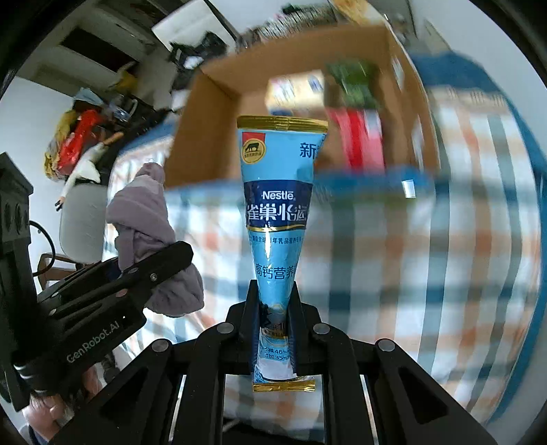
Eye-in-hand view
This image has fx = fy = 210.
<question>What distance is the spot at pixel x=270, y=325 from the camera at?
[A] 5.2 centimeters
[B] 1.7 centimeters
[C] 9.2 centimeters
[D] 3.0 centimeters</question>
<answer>C</answer>
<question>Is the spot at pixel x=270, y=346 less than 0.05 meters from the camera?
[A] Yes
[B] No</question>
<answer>B</answer>
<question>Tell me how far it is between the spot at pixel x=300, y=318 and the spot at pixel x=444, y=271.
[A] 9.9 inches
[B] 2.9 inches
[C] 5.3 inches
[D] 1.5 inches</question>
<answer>A</answer>
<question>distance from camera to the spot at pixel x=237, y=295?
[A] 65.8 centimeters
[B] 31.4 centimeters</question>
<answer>B</answer>
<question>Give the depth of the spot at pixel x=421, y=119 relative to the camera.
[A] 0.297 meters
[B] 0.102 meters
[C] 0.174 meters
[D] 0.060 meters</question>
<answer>C</answer>
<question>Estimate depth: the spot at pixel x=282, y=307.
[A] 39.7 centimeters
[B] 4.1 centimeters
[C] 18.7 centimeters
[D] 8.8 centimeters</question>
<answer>D</answer>
